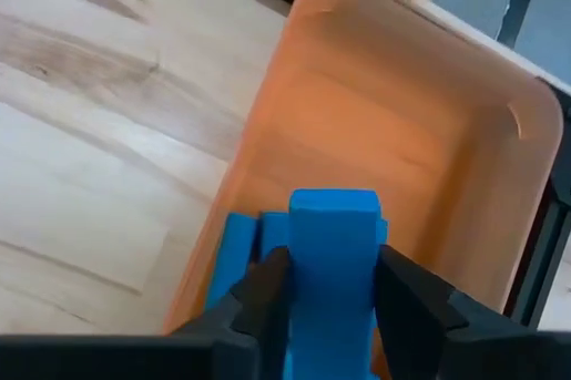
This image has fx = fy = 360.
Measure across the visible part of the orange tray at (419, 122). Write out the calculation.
True size ≈ 14.3 cm
Edges: (237, 148), (518, 262)
Size in the image = sqrt((518 - 237)^2 + (262 - 148)^2) = 303 px
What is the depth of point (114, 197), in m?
0.18
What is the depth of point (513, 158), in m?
0.18
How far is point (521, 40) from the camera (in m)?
0.23
